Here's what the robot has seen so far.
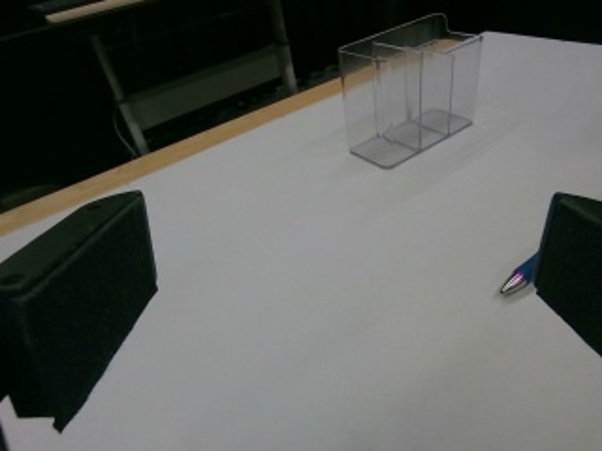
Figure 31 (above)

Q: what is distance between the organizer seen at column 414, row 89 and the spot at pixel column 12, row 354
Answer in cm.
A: ~34.7 centimeters
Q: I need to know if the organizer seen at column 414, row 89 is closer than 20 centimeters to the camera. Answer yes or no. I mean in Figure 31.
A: no
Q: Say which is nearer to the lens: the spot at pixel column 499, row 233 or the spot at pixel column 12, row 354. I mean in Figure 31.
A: The spot at pixel column 12, row 354.
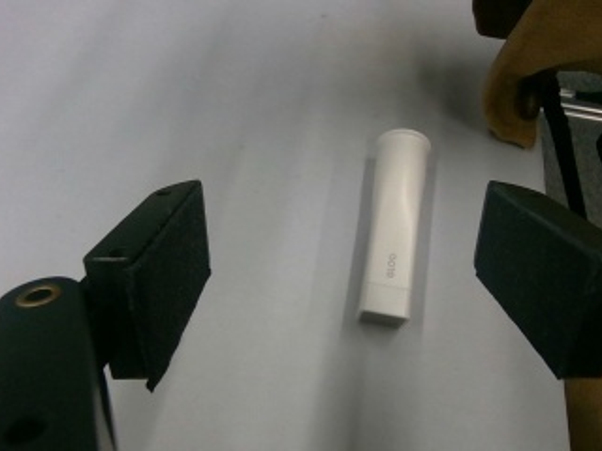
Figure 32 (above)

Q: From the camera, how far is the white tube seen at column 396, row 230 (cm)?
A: Roughly 17.6 centimeters from the viewpoint.
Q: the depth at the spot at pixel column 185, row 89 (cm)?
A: 24.2 centimeters, roughly.
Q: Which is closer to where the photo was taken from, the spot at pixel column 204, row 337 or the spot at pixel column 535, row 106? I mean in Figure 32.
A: The spot at pixel column 204, row 337 is closest.
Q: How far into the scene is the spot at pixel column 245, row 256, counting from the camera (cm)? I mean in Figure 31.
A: It's roughly 32.1 centimeters from the lens.
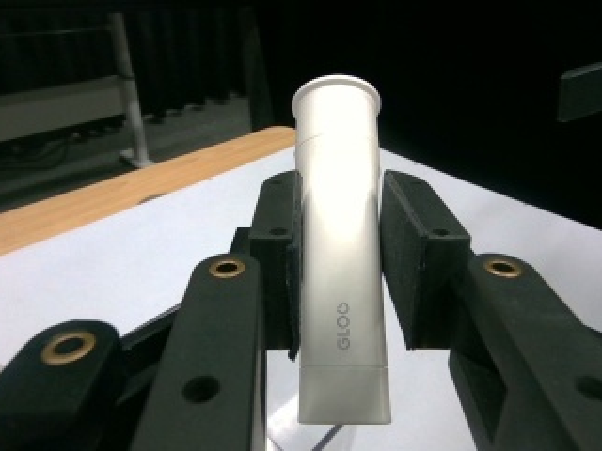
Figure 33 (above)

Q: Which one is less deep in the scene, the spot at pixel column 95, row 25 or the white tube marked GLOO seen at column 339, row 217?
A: The nearer one is the white tube marked GLOO seen at column 339, row 217.
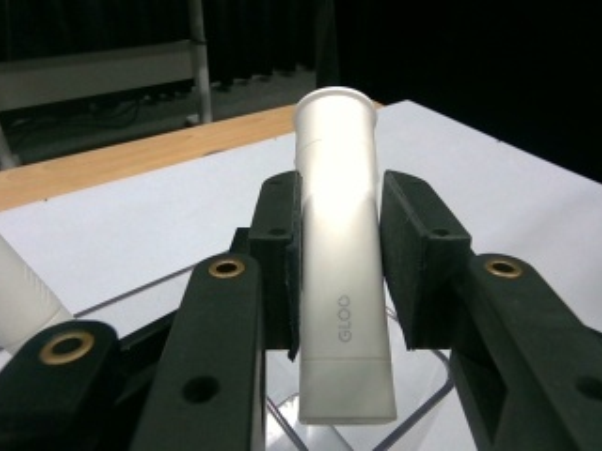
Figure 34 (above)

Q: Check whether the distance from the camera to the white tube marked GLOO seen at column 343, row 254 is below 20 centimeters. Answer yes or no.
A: yes
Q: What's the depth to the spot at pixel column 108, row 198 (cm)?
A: Close to 30.8 centimeters.
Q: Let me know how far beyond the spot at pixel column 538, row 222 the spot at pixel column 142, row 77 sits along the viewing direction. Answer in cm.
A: Roughly 131.9 centimeters.
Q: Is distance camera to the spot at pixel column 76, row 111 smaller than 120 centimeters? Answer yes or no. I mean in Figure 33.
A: no
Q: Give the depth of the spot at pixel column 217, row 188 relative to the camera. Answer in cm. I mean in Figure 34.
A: 32.5 centimeters.
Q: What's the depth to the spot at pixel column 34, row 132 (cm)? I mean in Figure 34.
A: Around 183.4 centimeters.
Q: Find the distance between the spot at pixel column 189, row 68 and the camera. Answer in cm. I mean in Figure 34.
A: Somewhere near 171.8 centimeters.
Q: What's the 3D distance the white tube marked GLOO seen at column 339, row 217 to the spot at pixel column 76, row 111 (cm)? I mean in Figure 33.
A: Close to 178.0 centimeters.
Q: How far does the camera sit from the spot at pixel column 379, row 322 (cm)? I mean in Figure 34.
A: Roughly 9.1 centimeters.
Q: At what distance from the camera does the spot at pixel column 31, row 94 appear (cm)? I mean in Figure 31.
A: Estimated at 165.3 centimeters.
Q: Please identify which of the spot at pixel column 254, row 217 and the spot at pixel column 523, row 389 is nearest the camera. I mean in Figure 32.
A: The spot at pixel column 523, row 389, it seems.
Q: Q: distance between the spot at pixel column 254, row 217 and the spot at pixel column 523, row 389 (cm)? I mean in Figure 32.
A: ~13.9 centimeters
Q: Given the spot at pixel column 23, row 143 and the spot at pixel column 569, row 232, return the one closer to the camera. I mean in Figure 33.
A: Closer: the spot at pixel column 569, row 232
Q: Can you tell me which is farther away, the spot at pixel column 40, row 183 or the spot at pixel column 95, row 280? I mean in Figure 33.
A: The spot at pixel column 40, row 183 lies farther out.
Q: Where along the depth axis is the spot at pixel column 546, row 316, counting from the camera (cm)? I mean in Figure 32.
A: Approximately 8.2 centimeters.
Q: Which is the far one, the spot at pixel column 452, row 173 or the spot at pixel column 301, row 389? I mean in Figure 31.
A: The spot at pixel column 452, row 173, it's more distant.
